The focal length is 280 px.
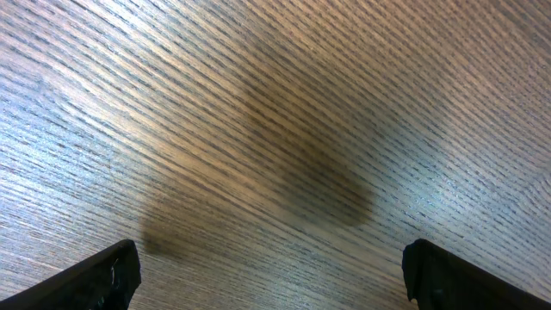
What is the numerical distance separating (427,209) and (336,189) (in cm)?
3.9

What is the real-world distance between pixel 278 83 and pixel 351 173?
41mm

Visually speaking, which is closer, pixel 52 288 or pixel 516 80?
pixel 52 288

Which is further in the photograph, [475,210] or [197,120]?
[475,210]

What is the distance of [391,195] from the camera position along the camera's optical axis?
0.105 metres

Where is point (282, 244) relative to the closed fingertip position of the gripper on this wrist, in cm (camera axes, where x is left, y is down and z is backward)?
(-0.3, 0.1, -1.3)

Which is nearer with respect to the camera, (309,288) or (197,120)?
(197,120)

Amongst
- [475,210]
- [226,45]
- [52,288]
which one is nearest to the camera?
[52,288]

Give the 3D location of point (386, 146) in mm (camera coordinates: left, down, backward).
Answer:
(-38, -3, -98)

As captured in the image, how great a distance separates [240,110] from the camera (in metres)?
0.089

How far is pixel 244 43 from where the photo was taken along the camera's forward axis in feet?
0.271

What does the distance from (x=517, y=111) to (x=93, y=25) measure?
5.51 inches

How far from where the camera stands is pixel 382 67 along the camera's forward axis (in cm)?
8.9

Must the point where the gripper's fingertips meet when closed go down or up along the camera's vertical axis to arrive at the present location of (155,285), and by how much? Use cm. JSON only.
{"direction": "down", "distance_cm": 1.7}

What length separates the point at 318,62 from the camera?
86 millimetres

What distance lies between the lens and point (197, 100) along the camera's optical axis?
0.285ft

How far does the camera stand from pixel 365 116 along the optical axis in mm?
94

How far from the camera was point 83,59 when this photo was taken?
8.0cm

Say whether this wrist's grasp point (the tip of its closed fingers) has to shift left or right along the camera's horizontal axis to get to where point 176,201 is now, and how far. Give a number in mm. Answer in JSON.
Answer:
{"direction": "left", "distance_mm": 34}

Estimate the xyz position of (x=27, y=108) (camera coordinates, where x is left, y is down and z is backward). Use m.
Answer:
(0.075, -0.014, -0.083)

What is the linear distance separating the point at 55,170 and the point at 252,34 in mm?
77

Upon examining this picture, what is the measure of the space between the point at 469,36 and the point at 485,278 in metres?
0.072

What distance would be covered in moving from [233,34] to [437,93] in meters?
0.069

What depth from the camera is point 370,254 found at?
0.114 meters

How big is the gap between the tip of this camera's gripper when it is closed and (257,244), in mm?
13

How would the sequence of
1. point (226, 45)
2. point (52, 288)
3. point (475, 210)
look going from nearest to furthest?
point (52, 288), point (226, 45), point (475, 210)

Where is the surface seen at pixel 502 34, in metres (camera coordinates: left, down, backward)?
(-0.072, -0.039, -0.089)
